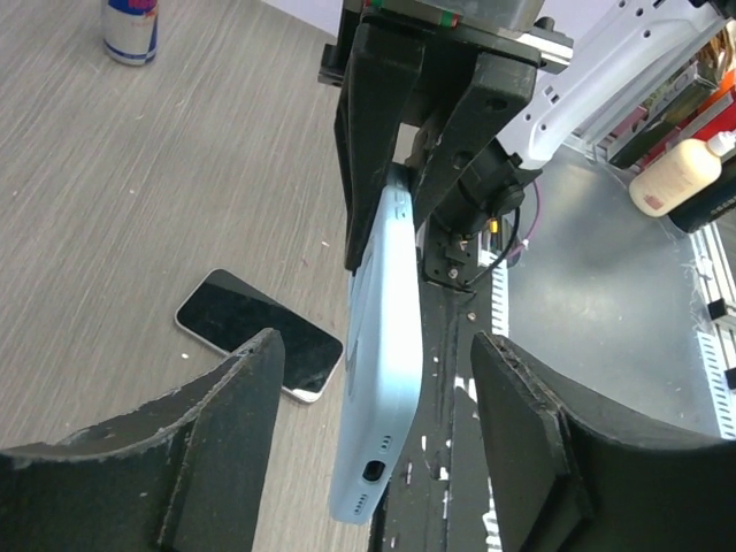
### Work out how far point <324, 162> is from the camera's viewpoint. (Unit: inches)
23.6 in

### What's the z-distance of point <727, 290> from the camera? (Unit: inches)
31.1 in

### What's nearer the camera in this picture, point <173, 445> or point <537, 351>?
Point <173, 445>

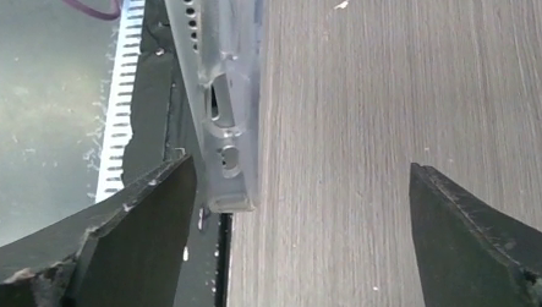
### Work out how far point <107, 38> is from the camera's viewpoint. (Unit: inches)
22.5 in

### What's the z-distance of point <250, 220> from the camera? (Unit: inches)
19.1 in

### What's nearer the camera in this picture, point <7, 266> or point <416, 59>?
Point <7, 266>

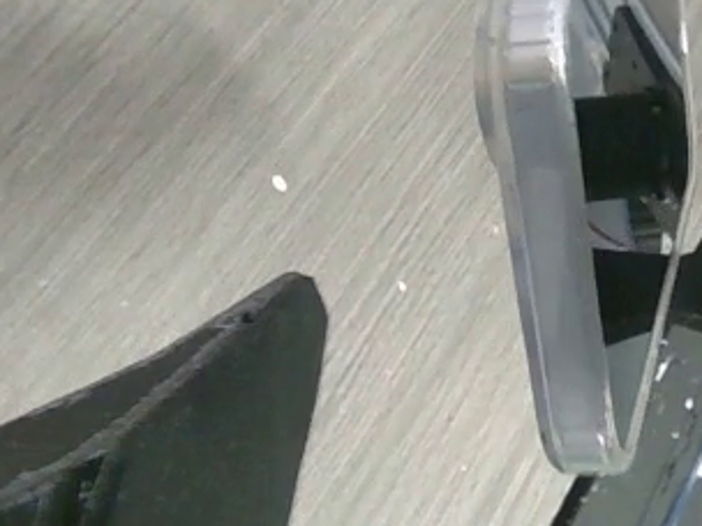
### Work out how far point <402, 347> is from the camera's viewpoint. (Unit: inches)
14.9 in

### What's the z-distance of point <155, 77> from the camera? (Unit: inches)
12.6 in

### What's nearer the camera in this picture, point <130, 395> or point <271, 437>?
Point <130, 395>

